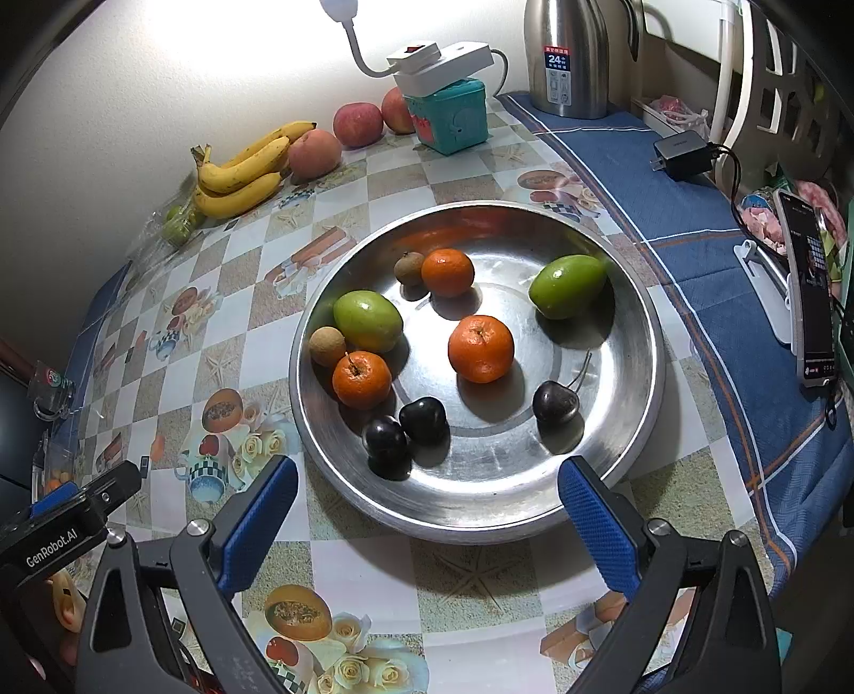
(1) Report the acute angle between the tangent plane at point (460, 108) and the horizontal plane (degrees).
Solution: 85
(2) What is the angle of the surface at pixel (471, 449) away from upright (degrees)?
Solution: 88
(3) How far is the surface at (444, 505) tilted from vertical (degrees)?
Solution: 32
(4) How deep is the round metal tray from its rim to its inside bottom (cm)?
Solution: 3
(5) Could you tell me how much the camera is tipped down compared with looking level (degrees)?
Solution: 59
